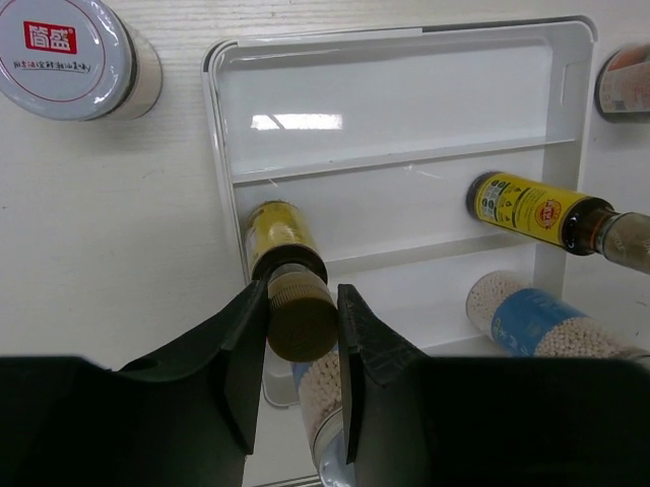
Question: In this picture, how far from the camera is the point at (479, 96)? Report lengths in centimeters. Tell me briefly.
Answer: From the lens, the point at (479, 96) is about 30.9 cm away.

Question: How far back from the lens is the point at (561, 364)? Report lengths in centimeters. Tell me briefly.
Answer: In this image, the depth of the point at (561, 364) is roughly 3.4 cm.

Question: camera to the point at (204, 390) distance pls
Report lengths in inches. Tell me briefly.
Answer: The point at (204, 390) sits 2.6 in from the camera.

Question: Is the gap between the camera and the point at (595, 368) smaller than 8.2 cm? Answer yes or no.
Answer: Yes.

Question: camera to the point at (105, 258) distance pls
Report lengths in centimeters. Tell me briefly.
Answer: From the viewpoint of this photo, the point at (105, 258) is 29.9 cm away.

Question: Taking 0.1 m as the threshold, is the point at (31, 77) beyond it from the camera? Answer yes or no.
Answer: Yes.

